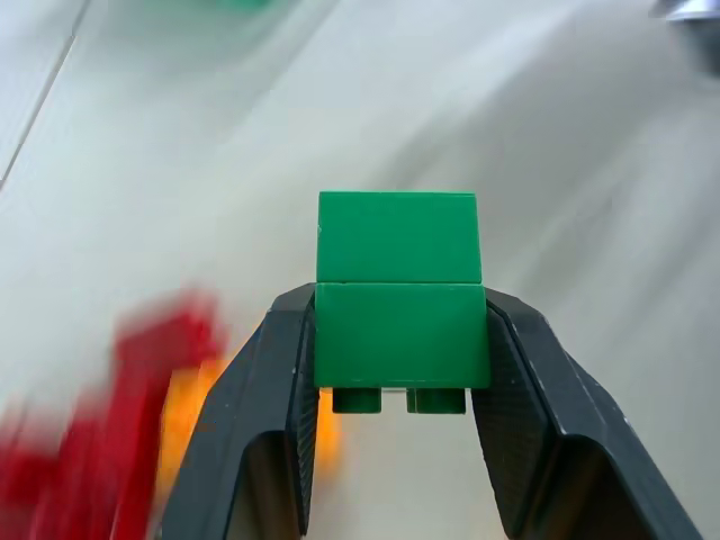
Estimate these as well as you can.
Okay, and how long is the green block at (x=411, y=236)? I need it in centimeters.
It's about 3.1 centimeters long.
